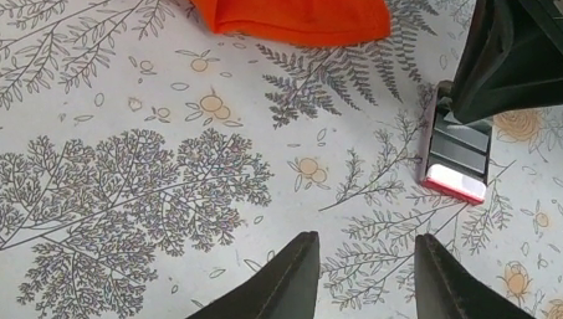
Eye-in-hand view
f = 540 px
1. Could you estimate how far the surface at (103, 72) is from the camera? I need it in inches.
About 11.2 in from the camera.
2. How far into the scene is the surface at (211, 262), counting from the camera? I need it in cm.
It's about 25.3 cm away.
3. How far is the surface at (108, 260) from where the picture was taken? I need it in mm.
Around 244 mm.
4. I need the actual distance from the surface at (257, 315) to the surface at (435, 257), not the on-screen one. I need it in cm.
4.6 cm
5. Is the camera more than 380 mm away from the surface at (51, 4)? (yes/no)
No
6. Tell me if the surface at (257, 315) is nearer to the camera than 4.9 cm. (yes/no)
No
